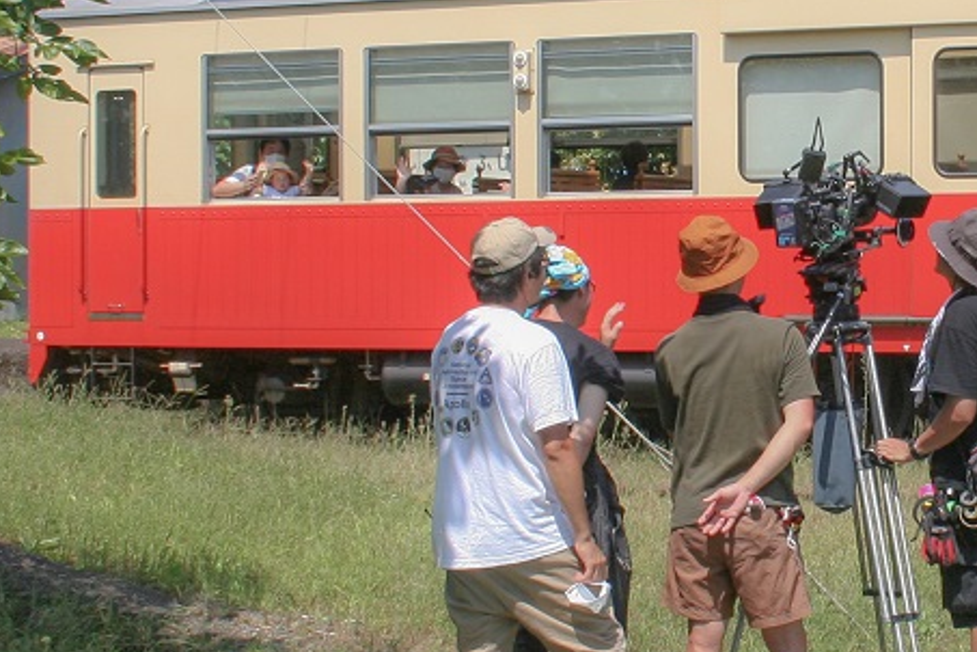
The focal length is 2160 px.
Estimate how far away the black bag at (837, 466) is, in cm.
663.3
